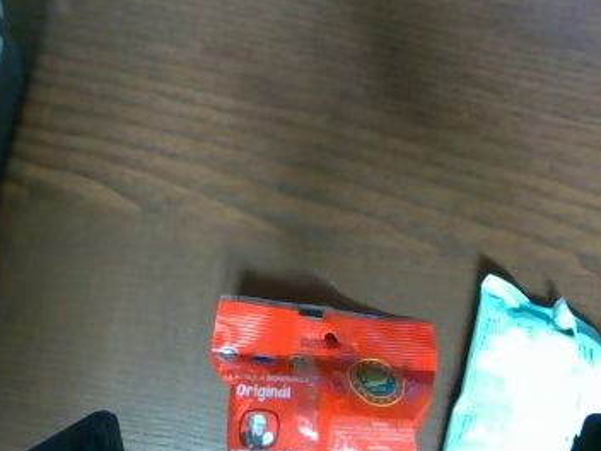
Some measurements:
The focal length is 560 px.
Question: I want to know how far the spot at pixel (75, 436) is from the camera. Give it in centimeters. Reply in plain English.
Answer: Looking through the camera, the spot at pixel (75, 436) is about 8.7 cm away.

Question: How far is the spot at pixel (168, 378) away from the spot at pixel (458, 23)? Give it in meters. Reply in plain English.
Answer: The spot at pixel (458, 23) lies at a distance from the spot at pixel (168, 378) of about 0.257 m.

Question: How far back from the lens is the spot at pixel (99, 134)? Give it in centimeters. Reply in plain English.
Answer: In this image, the depth of the spot at pixel (99, 134) is roughly 30.9 cm.

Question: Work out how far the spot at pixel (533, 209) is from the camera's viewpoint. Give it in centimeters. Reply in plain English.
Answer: Seen from the camera, the spot at pixel (533, 209) lies at a depth of 30.2 cm.

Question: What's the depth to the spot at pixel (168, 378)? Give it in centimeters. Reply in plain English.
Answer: The spot at pixel (168, 378) is at a depth of 28.5 cm.

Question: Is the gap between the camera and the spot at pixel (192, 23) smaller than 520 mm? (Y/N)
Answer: Y.

